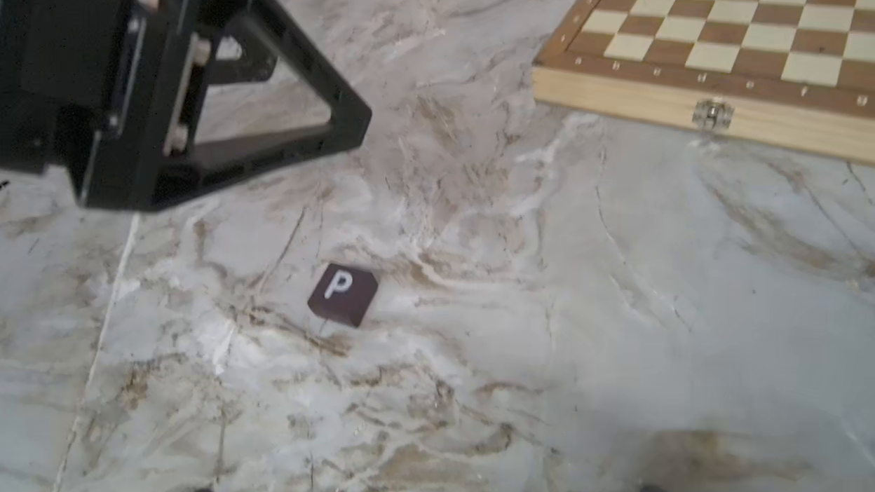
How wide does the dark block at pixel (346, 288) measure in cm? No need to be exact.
3 cm wide.
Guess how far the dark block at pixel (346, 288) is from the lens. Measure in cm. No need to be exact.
Its depth is about 28 cm.
